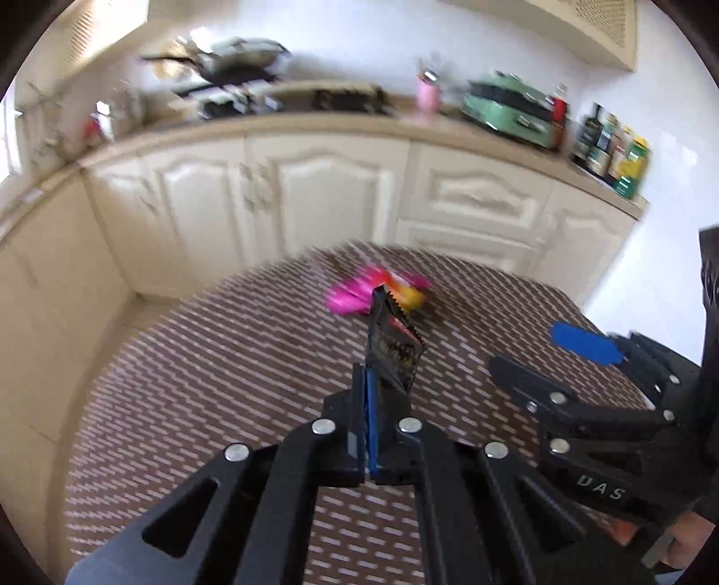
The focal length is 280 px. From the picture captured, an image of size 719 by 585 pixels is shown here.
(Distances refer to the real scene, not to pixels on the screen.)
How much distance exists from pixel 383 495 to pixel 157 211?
1.005m

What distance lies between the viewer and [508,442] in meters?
0.152

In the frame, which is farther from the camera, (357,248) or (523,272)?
(523,272)

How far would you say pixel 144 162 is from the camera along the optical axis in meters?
0.576

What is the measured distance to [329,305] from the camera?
220 millimetres

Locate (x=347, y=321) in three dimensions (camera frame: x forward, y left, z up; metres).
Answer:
(0.215, 0.012, -0.015)

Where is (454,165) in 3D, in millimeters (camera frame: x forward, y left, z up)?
(569, -217, 320)

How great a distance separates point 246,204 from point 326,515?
2.478 feet

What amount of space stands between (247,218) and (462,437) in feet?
2.517

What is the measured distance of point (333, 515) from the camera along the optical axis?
121 millimetres

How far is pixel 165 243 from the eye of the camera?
2.647 feet

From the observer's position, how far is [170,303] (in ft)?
3.439

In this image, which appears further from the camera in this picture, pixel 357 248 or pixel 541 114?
pixel 541 114

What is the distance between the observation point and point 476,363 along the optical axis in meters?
0.195

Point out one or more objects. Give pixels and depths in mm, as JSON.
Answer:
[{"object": "black snack wrapper", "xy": [393, 347], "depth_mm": 136}, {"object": "round brown dotted table", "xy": [202, 383], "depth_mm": 170}]

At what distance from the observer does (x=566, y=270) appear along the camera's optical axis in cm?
73.3

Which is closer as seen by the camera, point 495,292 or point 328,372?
point 328,372

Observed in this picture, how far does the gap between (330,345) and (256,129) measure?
59.8 centimetres
